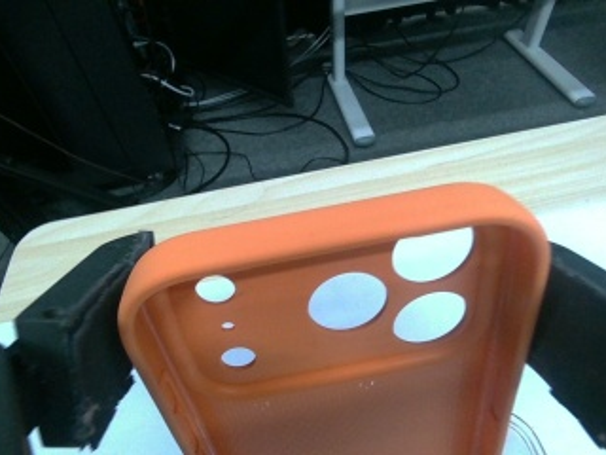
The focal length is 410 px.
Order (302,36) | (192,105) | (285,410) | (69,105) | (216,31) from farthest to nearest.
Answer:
(302,36)
(192,105)
(216,31)
(69,105)
(285,410)

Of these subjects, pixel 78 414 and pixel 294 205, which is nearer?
pixel 78 414

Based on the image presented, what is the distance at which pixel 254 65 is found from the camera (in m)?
1.25

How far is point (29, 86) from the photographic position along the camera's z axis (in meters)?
0.96

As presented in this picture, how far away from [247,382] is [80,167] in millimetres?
1248

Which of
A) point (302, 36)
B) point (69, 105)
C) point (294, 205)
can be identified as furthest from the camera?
point (302, 36)

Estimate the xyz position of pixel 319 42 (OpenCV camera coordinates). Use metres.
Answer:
(0.064, -0.748, 1.665)

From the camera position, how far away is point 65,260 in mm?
288

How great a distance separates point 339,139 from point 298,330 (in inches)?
51.75

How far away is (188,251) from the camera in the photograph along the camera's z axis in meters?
0.07

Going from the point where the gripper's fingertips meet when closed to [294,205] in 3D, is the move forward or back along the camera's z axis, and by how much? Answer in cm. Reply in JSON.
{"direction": "forward", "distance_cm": 19.1}

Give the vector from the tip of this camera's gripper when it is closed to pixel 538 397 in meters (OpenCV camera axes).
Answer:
(0.101, 0.069, 0.075)

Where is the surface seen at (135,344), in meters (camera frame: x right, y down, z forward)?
(-0.028, 0.020, 0.068)

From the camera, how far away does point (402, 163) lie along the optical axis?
0.32m

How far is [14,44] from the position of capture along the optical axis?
886 millimetres

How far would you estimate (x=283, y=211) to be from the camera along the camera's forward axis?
303 mm

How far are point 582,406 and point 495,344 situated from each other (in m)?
0.02

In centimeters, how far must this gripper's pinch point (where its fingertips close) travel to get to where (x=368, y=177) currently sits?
21.3

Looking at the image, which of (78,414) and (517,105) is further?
(517,105)

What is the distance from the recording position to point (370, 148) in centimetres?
130.7

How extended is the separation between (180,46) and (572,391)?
1.53 m

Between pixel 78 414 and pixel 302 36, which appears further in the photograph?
pixel 302 36

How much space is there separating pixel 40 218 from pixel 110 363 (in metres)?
1.29

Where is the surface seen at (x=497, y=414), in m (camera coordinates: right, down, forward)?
(0.044, 0.042, 0.094)

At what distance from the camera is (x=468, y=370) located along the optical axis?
0.307 ft

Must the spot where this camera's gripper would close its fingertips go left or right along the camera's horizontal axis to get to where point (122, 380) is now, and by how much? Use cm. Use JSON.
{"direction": "left", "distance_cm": 4.0}

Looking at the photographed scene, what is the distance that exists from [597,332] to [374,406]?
49mm
